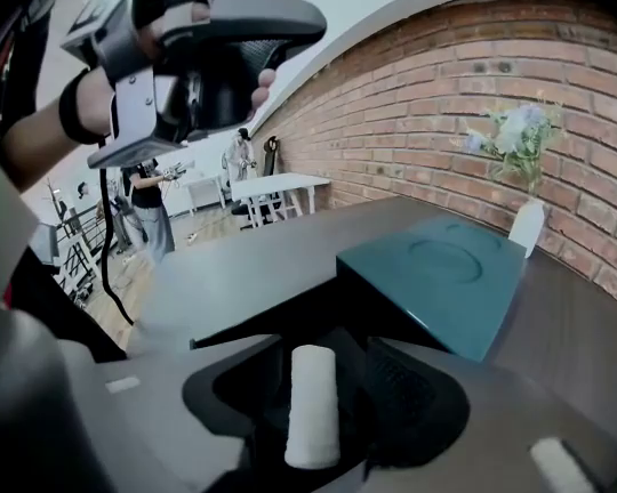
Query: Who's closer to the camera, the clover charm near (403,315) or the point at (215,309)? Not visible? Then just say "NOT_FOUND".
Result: NOT_FOUND
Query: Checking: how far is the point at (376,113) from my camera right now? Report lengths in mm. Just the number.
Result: 562
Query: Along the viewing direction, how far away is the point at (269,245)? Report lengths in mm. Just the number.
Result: 356
